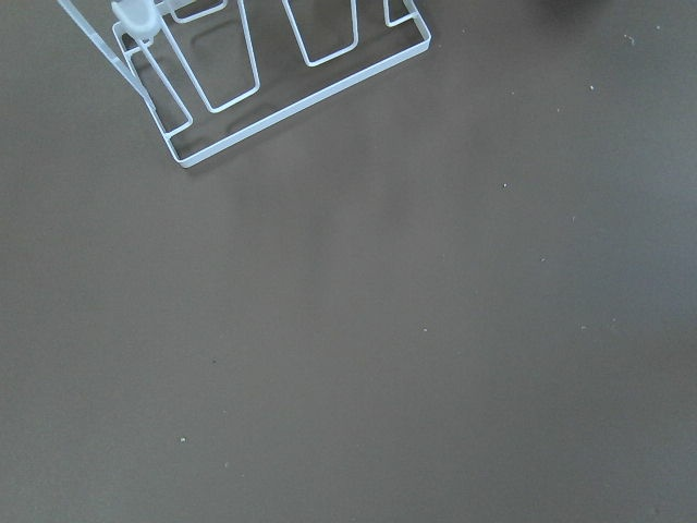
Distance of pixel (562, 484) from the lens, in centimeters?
Its depth is about 38.1cm.
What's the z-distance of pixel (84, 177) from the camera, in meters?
I'd say 0.411m.
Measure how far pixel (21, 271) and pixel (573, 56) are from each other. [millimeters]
About 482mm, straight-line.
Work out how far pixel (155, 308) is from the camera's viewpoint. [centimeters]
Maybe 39.9cm.
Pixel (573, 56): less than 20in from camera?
Yes
